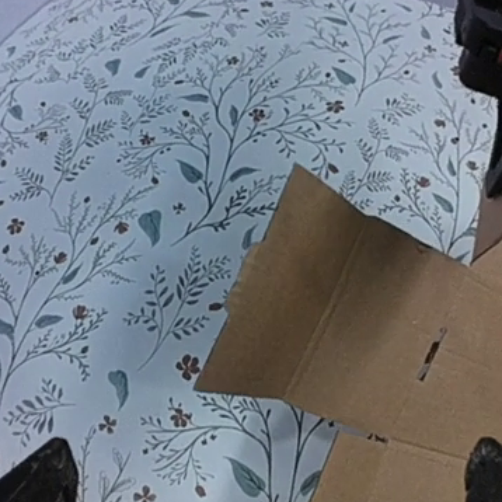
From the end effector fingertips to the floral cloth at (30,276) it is 32.1 centimetres.
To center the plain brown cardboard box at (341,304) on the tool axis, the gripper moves 3.2 centimetres to the right and 3.9 centimetres down.
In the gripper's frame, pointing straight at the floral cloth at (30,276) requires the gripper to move down.
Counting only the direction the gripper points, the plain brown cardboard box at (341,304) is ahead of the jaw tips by 12.3 centimetres.
